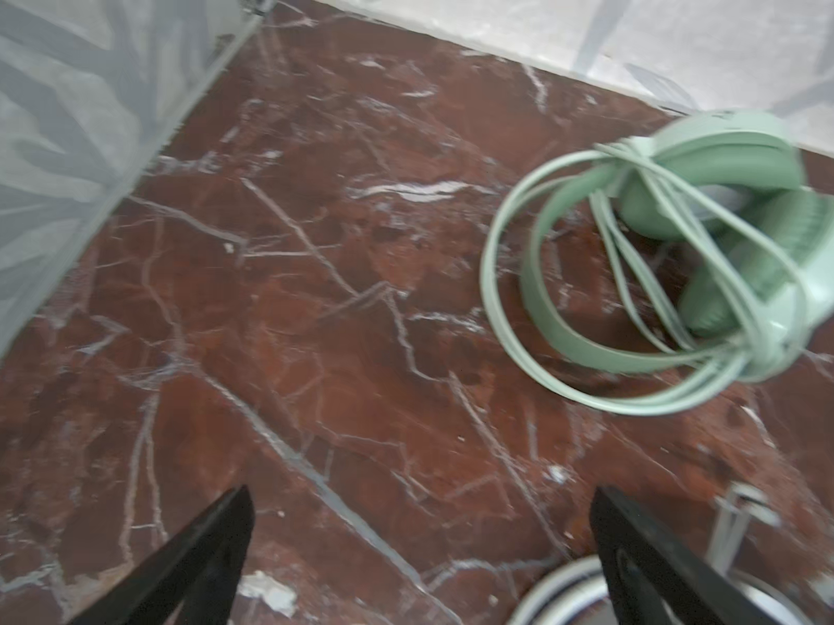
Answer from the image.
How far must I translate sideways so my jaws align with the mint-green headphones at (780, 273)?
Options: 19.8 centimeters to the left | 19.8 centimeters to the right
19.8 centimeters to the right
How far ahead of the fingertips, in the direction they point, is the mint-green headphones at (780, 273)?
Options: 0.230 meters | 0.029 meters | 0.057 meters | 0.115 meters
0.115 meters
